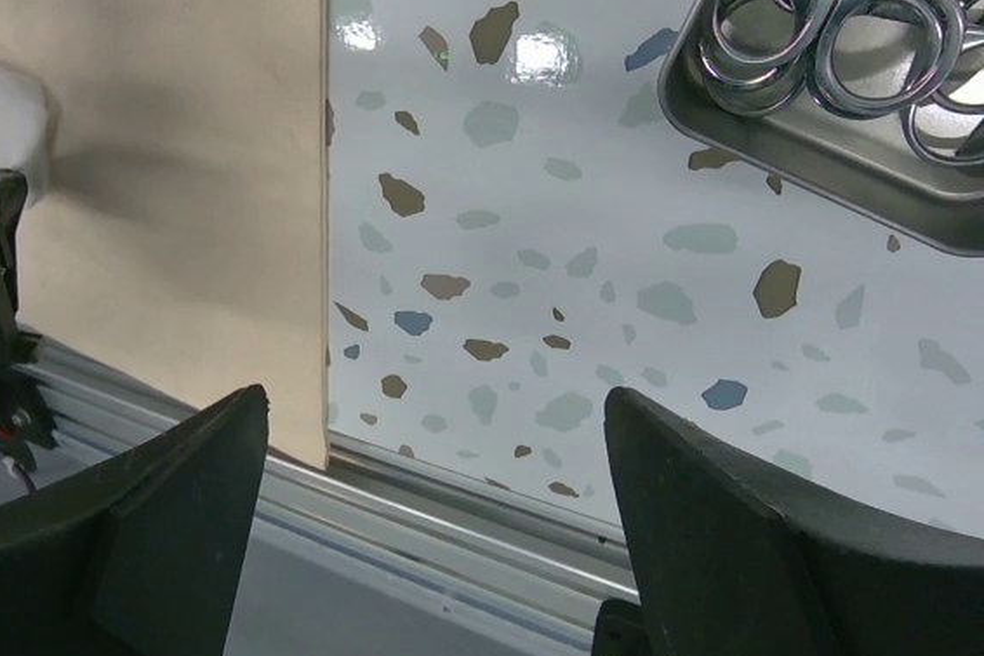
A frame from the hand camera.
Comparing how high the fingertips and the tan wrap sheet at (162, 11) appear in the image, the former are lower.
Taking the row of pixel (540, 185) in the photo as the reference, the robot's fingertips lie below it.
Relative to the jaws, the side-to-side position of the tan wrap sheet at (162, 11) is 3.9 in left.
